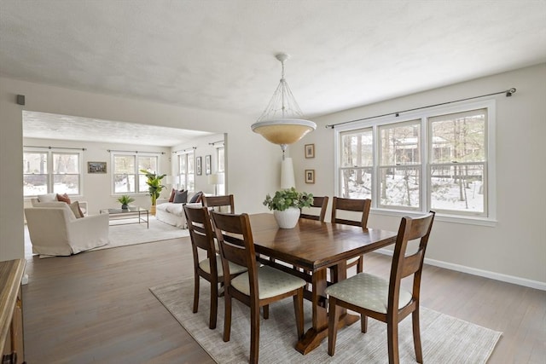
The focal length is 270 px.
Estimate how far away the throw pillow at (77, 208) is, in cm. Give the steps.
Edge pixels: (73, 202), (79, 218)
True span ~ 31.0 cm
Span in the image = sqrt((79 - 73)**2 + (218 - 202)**2) = 17 px
Depth = focal length * true span / span in the image = 270 * 31.0 / 17 = 492.4 cm
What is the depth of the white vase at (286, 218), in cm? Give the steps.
Edge pixels: (273, 214), (300, 214)
True span ~ 23.9 cm
Span in the image = 300 - 273 = 27 px
Depth = focal length * true span / span in the image = 270 * 23.9 / 27 = 239.0 cm
